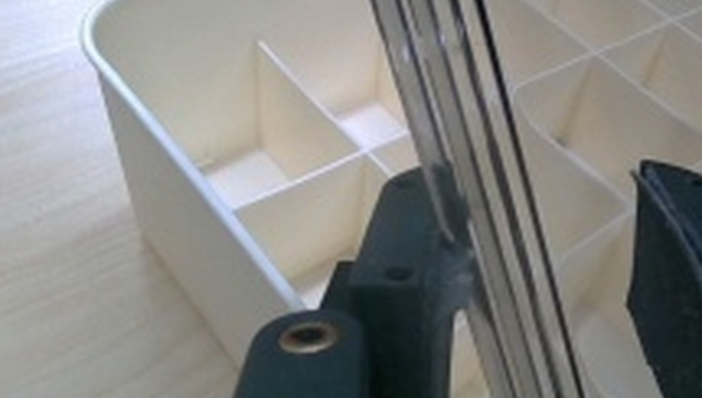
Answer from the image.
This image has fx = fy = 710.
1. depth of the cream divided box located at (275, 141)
~268 mm
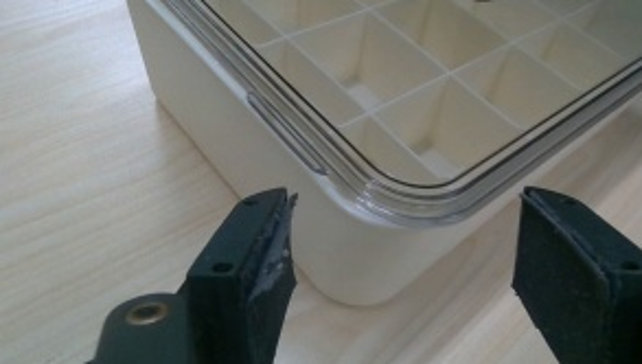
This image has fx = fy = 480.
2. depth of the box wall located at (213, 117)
~208 mm
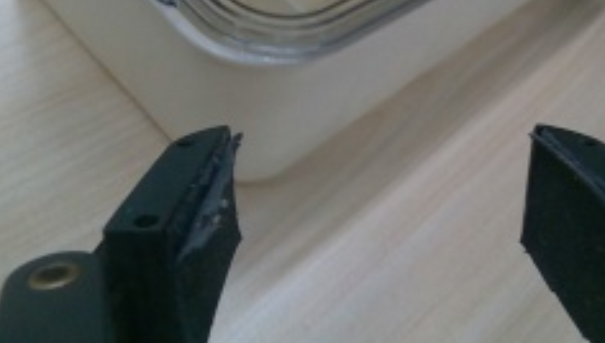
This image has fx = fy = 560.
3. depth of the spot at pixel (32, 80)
~232 mm
